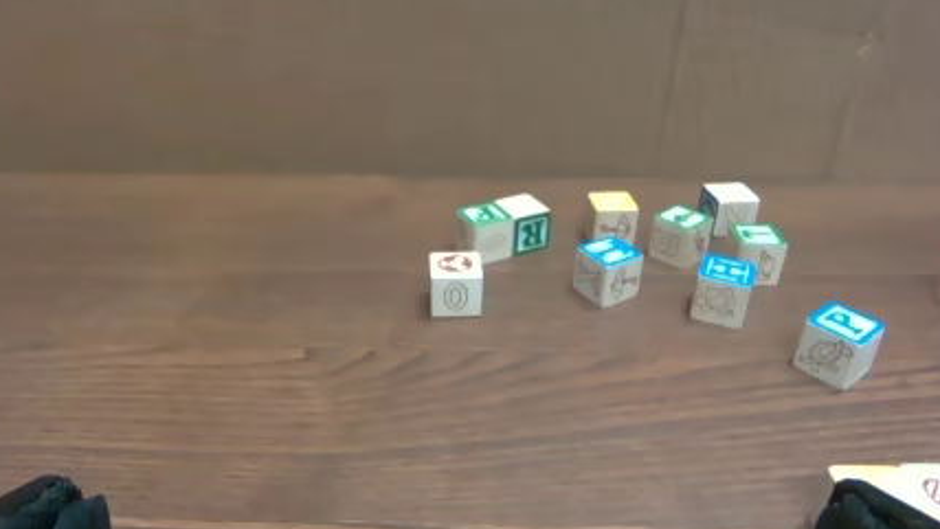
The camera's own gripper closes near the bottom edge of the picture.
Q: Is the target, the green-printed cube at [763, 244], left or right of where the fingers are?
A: Right
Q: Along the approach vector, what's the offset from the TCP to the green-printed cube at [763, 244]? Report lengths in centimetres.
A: 33.9 centimetres
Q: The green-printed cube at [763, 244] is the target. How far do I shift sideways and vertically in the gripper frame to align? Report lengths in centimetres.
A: Right by 20.7 centimetres; down by 11.2 centimetres
